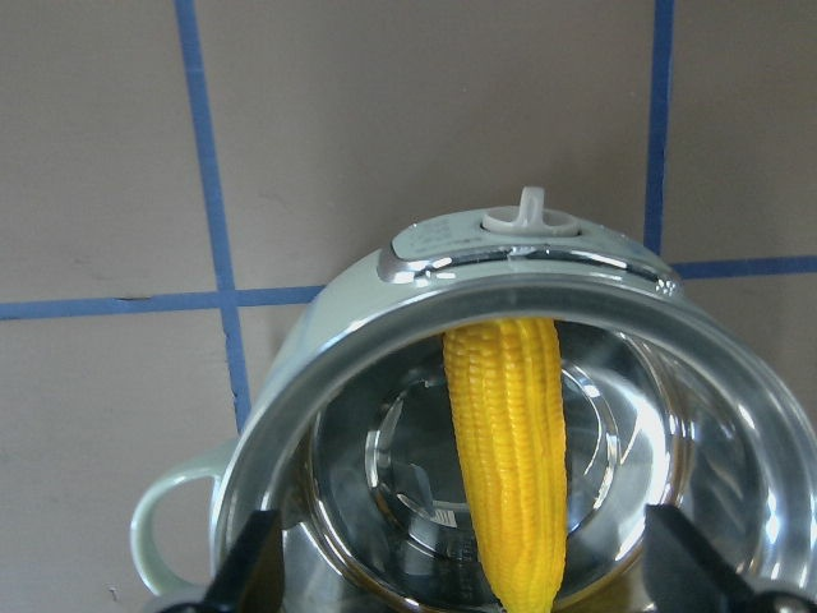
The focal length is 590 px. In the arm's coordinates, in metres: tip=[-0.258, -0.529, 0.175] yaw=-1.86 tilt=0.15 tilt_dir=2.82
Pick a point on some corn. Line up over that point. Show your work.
Corn: pixel (503, 364)
Where the gripper would land: (441, 385)
Gap right in the picture ≈ 0.024 m
Gap up in the picture ≈ 0.015 m
Picture right, in the arm's axes = (cos(yaw), sin(yaw)) = (cos(-1.86), sin(-1.86)) = (-0.285, -0.958)
Picture up, in the arm's axes = (-sin(yaw), cos(yaw)) = (0.958, -0.285)
Move = gap right × picture right + gap up × picture up = 0.024 × (-0.285, -0.958) + 0.015 × (0.958, -0.285) = (0.008, -0.027) m
Goal = tip + move = (-0.258, -0.529) + (0.008, -0.027) = (-0.250, -0.556) m
Length of the move = √(0.008² + (-0.027)²) = 0.028 m
Lined up before the move (within 0.02 m)? 0.028 ≥ 0.02, so no
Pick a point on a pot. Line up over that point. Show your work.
Pot: pixel (682, 422)
Where the gripper would land: (441, 385)
Gap right in the picture ≈ 0.106 m
Gap up in the picture ≈ -0.020 m
Picture right, in the arm's axes = (cos(yaw), sin(yaw)) = (cos(-1.86), sin(-1.86)) = (-0.285, -0.958)
Picture up, in the arm's axes = (-sin(yaw), cos(yaw)) = (0.958, -0.285)
Move = gap right × picture right + gap up × picture up = 0.106 × (-0.285, -0.958) + (-0.020) × (0.958, -0.285) = (-0.049, -0.096) m
Goal = tip + move = (-0.258, -0.529) + (-0.049, -0.096) = (-0.307, -0.625) m
Length of the move = √((-0.049)² + (-0.096)²) = 0.108 m
Lined up before the move (within 0.02 m)? 0.108 ≥ 0.02, so no
